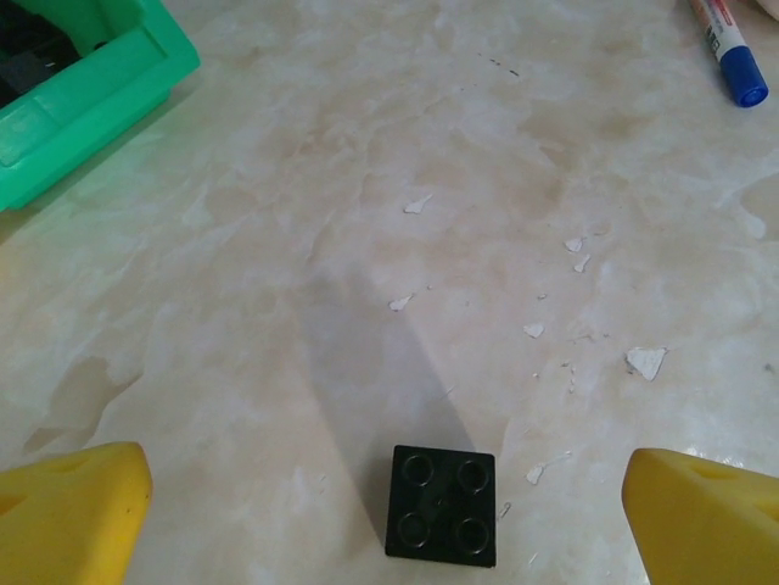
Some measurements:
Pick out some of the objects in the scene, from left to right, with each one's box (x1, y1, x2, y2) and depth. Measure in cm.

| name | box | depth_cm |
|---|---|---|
| green plastic bin | [0, 0, 200, 211] | 22.3 |
| black toy brick | [385, 445, 497, 567] | 14.0 |
| blue capped marker | [689, 0, 769, 108] | 24.8 |

